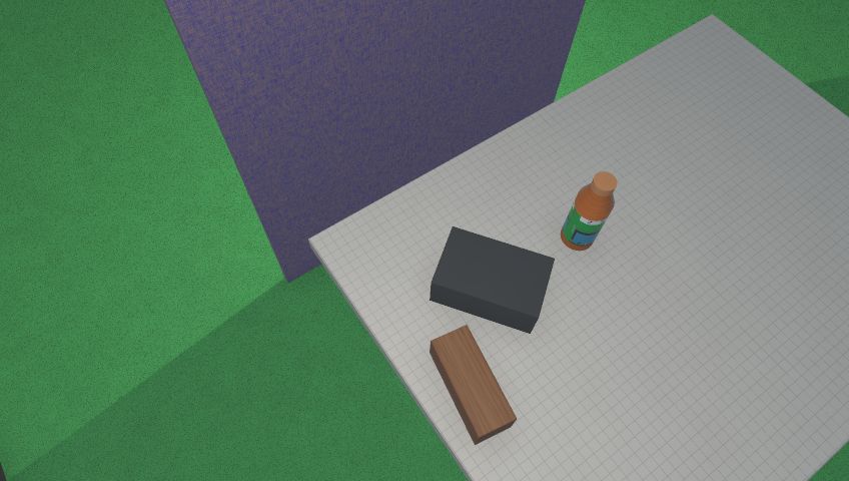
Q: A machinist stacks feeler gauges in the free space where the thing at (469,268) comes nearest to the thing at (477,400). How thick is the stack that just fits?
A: 1.4in
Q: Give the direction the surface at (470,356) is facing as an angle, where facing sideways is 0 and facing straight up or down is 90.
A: 90 degrees
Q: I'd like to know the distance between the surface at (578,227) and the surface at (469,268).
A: 6.6in
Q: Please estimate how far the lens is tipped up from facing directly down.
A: 29 degrees
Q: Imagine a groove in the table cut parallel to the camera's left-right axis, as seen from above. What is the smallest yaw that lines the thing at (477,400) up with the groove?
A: 65 degrees
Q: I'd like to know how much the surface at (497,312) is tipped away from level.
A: 90 degrees
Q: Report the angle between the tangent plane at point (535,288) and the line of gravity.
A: 90 degrees
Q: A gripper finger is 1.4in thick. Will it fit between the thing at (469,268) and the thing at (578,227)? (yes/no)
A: yes
